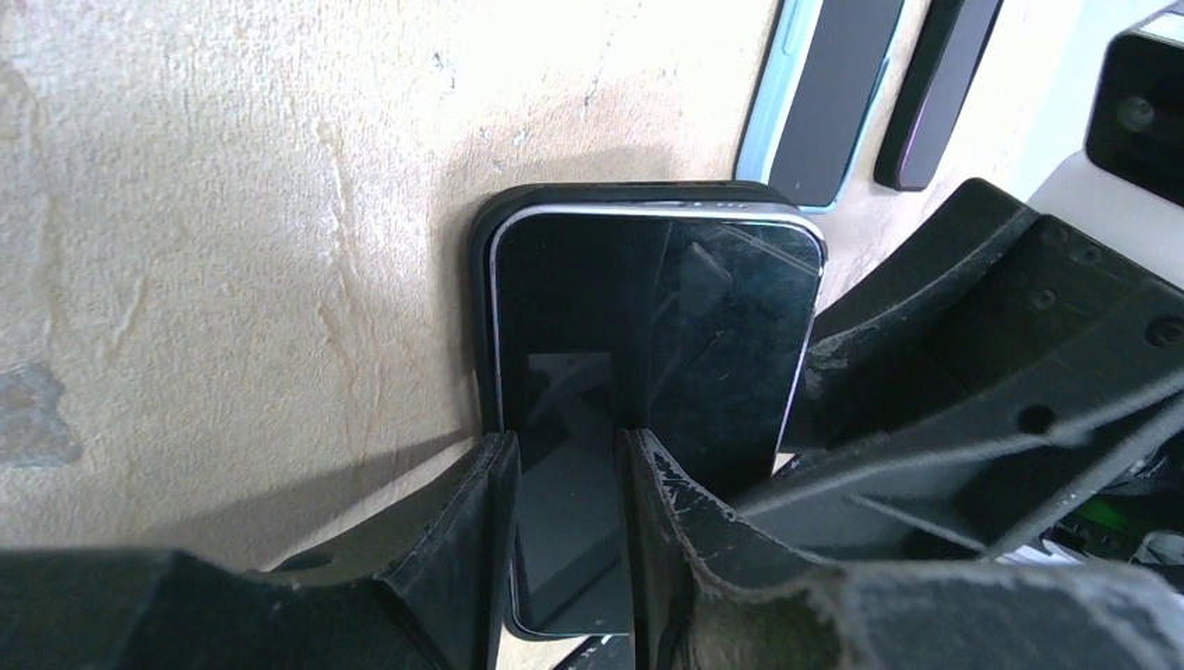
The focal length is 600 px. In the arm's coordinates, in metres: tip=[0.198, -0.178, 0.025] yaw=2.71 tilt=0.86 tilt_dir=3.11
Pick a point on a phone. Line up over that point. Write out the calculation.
Phone: at (651, 293)
Going straight down, the gripper lands at: (562, 437)
Error right in the picture ≈ 0.018 m
Error up in the picture ≈ 0.037 m
Picture right, in the arm's axes = (cos(yaw), sin(yaw)) = (cos(2.71), sin(2.71)) = (-0.908, 0.418)
Picture up, in the arm's axes = (-sin(yaw), cos(yaw)) = (-0.418, -0.908)
Move = error right * picture right + error up * picture up = 0.018 * (-0.908, 0.418) + 0.037 * (-0.418, -0.908) = (-0.032, -0.026) m
New position = tip + move = (0.198, -0.178) + (-0.032, -0.026) = (0.166, -0.204) m
Length of the move = sqrt((-0.032)^2 + (-0.026)^2) = 0.041 m
Already lined up (within 0.02 m)? 0.041 >= 0.02, so no
